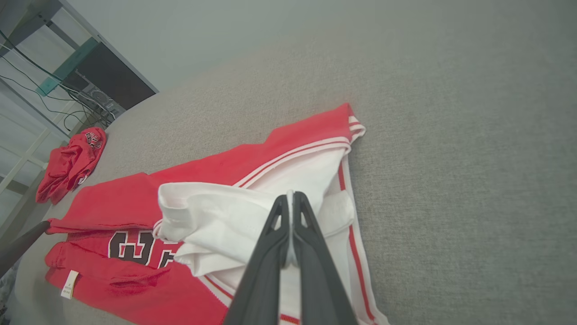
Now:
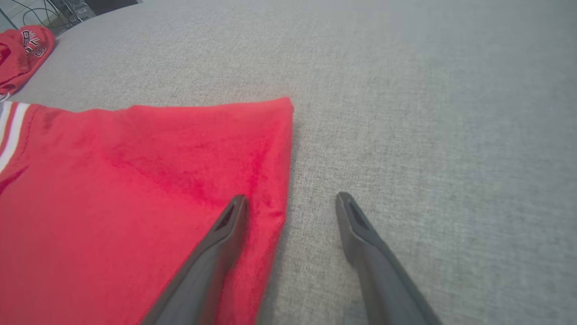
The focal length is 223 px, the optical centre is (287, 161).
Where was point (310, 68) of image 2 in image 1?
[260, 114]
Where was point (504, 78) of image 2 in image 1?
[355, 91]
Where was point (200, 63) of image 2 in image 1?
[202, 126]
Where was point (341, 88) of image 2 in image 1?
[274, 120]
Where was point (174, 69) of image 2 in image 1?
[188, 134]
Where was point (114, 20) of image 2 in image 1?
[143, 111]
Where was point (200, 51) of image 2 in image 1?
[201, 119]
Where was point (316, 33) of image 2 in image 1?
[263, 92]
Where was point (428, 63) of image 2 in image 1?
[318, 94]
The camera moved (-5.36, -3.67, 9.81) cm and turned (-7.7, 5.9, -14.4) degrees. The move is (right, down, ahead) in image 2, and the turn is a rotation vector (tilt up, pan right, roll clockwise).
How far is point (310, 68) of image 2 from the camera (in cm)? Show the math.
In image 1: (260, 114)
Lens distortion: small
With the camera's turn undone = (260, 114) rotated by (7.7, -5.9, 14.4) degrees = (252, 72)
Shift in x = 252 - 310 = -58 px
Pixels from centre = 252 - 287 = -35 px
Depth = (focal length * move right - pixels from centre * move ahead) / shift = (223 * (-5.36) - (-35) * 9.81) / (-58) = (-1195.28 - (-343.35)) / (-58) = -851.93 / (-58) = 14.7 cm
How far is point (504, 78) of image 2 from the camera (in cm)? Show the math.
In image 1: (355, 91)
Lens distortion: too large to triangulate
Estimated depth ~ 11.4 cm
